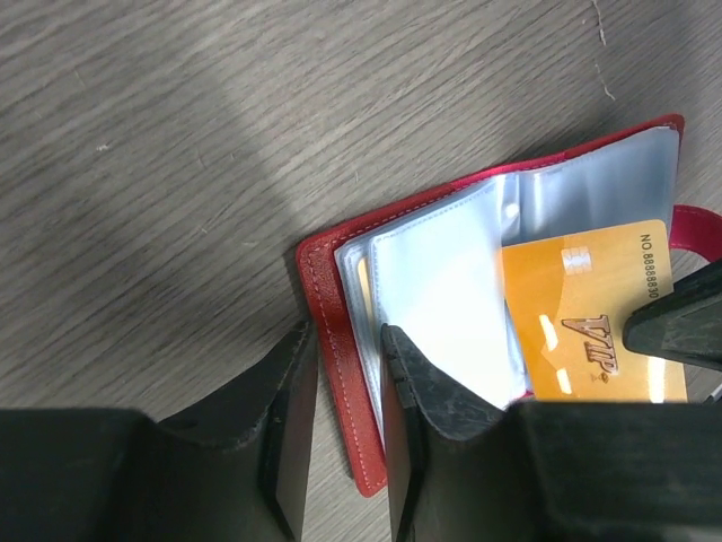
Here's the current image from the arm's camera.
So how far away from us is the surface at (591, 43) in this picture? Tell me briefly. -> Close to 0.171 metres.
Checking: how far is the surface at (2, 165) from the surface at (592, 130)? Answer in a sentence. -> My estimate is 0.187 metres.
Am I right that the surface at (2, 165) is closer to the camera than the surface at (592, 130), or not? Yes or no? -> Yes.
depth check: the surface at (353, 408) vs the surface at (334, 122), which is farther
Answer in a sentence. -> I think the surface at (353, 408).
